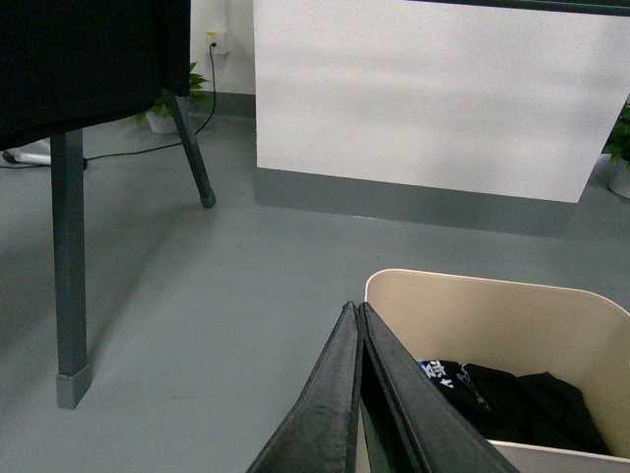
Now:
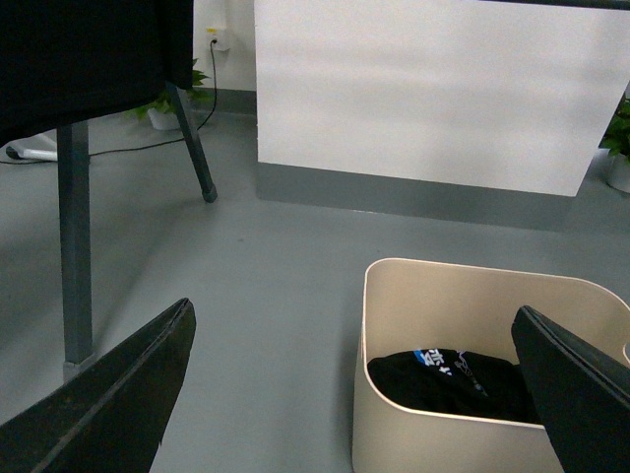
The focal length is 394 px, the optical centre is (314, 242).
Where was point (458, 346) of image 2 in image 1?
[460, 358]
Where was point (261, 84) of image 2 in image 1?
[260, 88]
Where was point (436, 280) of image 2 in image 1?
[438, 291]
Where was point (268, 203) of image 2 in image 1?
[267, 208]
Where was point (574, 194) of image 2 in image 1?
[576, 200]
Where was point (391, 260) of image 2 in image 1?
[392, 271]
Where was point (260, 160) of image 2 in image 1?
[259, 165]
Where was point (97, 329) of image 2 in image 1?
[92, 339]
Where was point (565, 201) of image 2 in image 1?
[567, 207]
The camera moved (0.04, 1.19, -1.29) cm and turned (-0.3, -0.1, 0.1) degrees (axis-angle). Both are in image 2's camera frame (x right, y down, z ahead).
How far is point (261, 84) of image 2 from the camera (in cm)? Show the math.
In image 1: (260, 88)
Lens distortion: small
Corrected for the turn = (260, 88) rotated by (0.3, 0.1, -0.1) degrees = (260, 86)
Parallax in y = 86 - 84 = 2 px, too small to triangulate
Depth by eye ≈ 102.2 cm
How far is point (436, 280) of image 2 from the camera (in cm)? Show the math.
In image 1: (438, 291)
Lens distortion: small
Corrected for the turn = (438, 291) rotated by (0.3, 0.1, -0.1) degrees = (439, 289)
Parallax in y = 289 - 280 = 9 px, too small to triangulate
Depth by eye ≈ 60.4 cm
